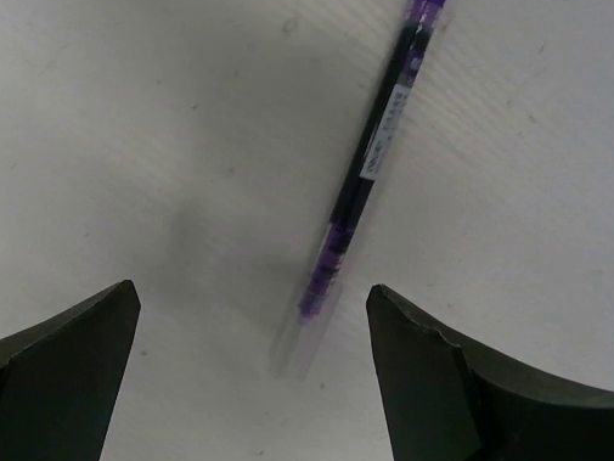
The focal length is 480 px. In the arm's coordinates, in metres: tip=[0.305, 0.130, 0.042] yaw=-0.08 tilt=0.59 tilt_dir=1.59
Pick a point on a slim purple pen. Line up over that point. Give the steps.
Slim purple pen: at (426, 4)
Going straight down, the gripper lands at: (259, 265)
Offset right in the picture ≈ 0.050 m
Offset up in the picture ≈ 0.087 m
Picture right, in the arm's axes = (cos(yaw), sin(yaw)) = (cos(-0.08), sin(-0.08)) = (0.997, -0.080)
Picture up, in the arm's axes = (-sin(yaw), cos(yaw)) = (0.080, 0.997)
Move = offset right * picture right + offset up * picture up = 0.050 * (0.997, -0.080) + 0.087 * (0.080, 0.997) = (0.057, 0.083) m
New position = tip + move = (0.305, 0.130) + (0.057, 0.083) = (0.362, 0.213) m
Distance to move = sqrt(0.057^2 + 0.083^2) = 0.101 m
Lined up already (within 0.02 m)? 0.101 >= 0.02, so no
